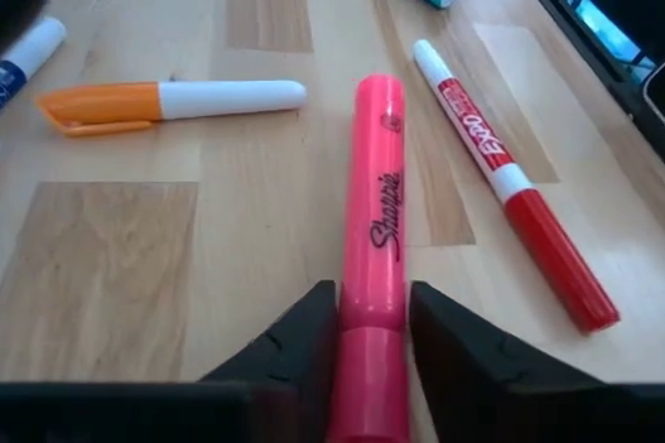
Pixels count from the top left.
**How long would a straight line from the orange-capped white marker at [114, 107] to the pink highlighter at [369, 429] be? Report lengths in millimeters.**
Around 123 mm, point to point.

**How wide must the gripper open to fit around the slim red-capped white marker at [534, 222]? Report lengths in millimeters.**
It's about 11 mm across.

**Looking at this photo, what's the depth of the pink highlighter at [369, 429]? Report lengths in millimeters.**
83 mm or so.

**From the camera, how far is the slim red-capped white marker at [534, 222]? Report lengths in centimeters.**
Somewhere near 12.9 cm.

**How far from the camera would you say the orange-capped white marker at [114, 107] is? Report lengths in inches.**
Depth: 5.2 in.

